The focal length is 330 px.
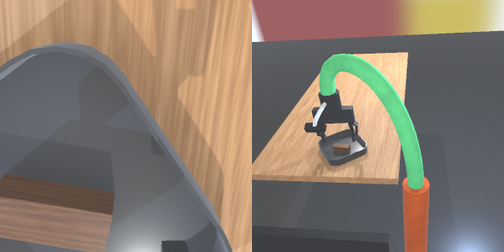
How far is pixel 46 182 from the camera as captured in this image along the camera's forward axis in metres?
0.192

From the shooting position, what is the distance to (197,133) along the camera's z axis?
0.614ft

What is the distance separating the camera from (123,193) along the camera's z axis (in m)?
0.196

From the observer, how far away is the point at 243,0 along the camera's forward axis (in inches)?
6.57

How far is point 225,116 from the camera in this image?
18.4 cm

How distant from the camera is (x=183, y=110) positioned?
184mm
